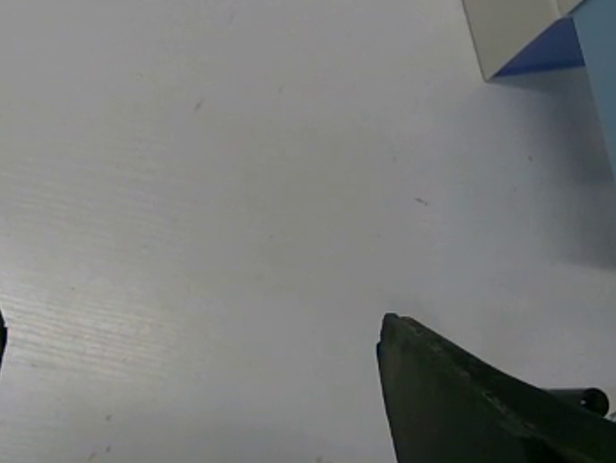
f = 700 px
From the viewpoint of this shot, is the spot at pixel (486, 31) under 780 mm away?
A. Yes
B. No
A

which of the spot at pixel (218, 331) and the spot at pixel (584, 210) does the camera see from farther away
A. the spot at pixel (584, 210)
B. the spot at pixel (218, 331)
A

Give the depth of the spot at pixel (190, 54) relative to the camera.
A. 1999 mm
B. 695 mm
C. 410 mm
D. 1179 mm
C

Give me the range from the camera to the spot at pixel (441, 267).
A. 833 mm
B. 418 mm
B

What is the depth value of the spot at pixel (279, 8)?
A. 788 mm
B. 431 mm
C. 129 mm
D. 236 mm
B

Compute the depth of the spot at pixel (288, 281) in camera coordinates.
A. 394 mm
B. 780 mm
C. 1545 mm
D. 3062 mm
A

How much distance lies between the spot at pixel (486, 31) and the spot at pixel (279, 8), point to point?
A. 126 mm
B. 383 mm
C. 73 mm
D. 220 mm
A

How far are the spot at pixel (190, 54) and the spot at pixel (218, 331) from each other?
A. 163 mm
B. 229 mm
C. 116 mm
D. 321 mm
A

